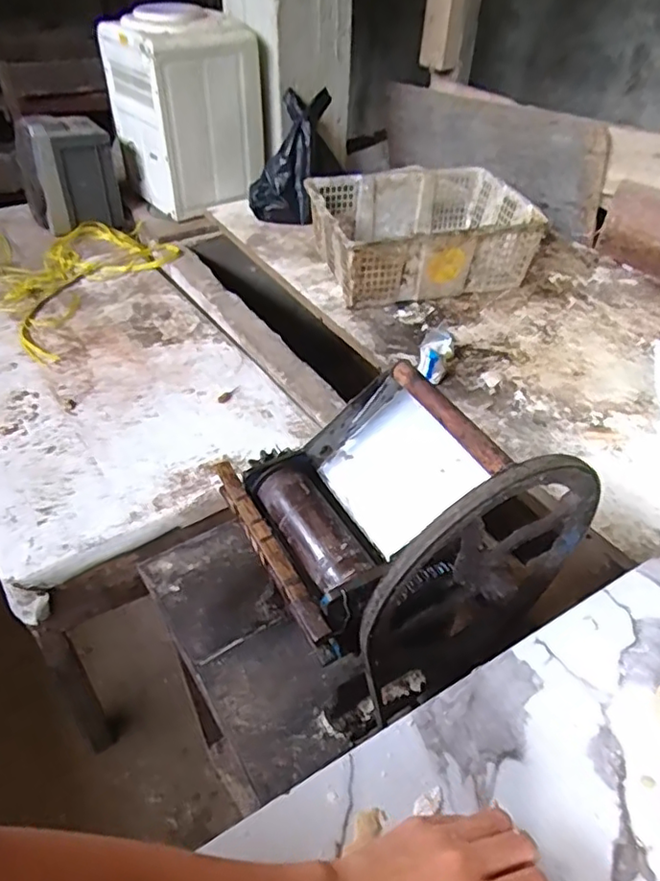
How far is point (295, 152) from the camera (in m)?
1.493
